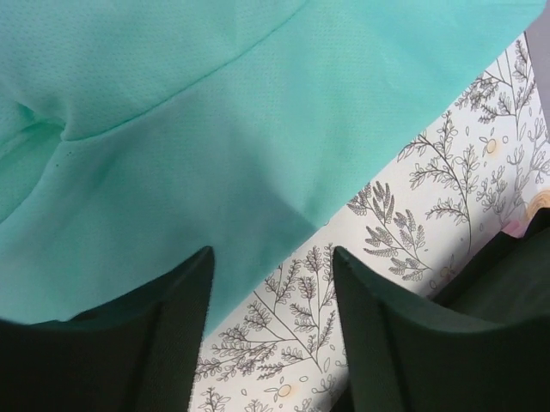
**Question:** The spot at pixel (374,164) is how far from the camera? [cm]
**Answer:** Maybe 17.5 cm.

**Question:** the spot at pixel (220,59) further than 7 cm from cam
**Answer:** yes

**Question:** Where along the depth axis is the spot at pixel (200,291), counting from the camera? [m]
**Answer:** Looks like 0.120 m.

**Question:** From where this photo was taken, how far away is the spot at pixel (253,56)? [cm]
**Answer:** The camera is 13.2 cm from the spot at pixel (253,56).

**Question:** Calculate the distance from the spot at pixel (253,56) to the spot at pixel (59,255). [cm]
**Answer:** About 10.5 cm.

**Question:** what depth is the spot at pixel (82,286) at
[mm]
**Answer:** Somewhere near 130 mm.

